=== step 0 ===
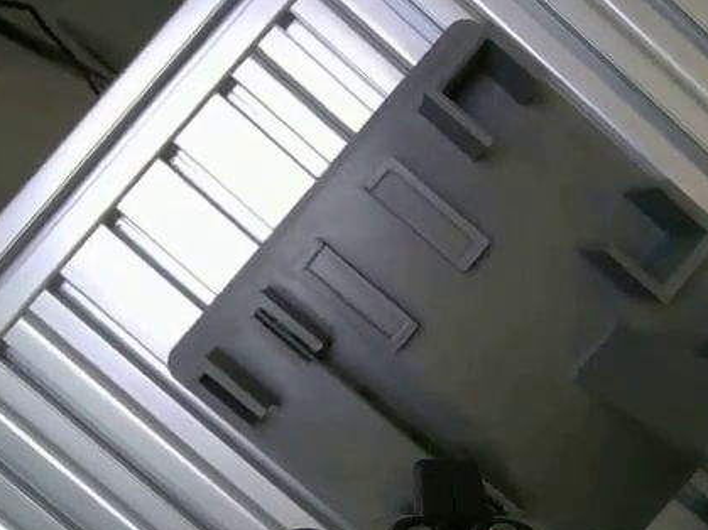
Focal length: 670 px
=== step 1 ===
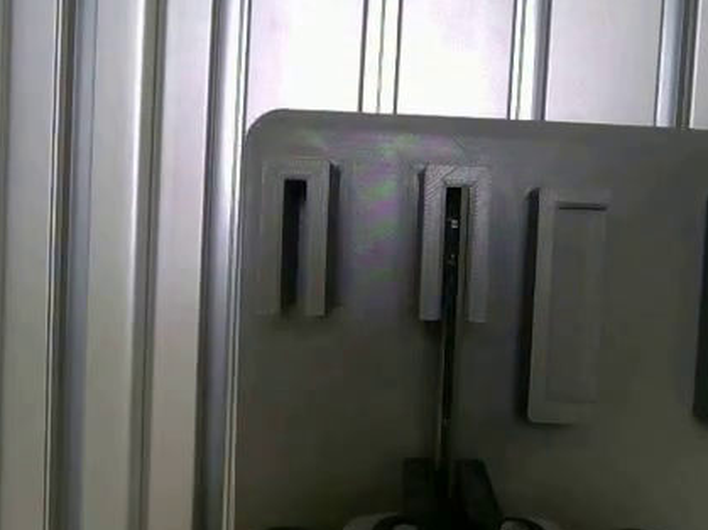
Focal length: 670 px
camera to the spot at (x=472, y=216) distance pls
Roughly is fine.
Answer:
6 inches
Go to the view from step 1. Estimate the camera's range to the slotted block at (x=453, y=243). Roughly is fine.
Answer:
6 inches
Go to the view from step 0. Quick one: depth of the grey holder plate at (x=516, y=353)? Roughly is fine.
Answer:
12 inches
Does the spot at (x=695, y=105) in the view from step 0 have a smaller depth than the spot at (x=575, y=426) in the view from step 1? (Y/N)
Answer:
N
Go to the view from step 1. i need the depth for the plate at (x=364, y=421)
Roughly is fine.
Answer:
7 inches
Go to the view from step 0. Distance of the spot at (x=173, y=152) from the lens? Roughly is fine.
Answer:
12 inches
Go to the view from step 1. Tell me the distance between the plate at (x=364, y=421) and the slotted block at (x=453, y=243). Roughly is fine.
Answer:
2 inches
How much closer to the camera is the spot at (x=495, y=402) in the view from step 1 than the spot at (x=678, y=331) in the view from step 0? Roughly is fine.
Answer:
5 inches
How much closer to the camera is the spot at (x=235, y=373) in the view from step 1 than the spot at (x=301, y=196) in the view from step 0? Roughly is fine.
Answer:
5 inches
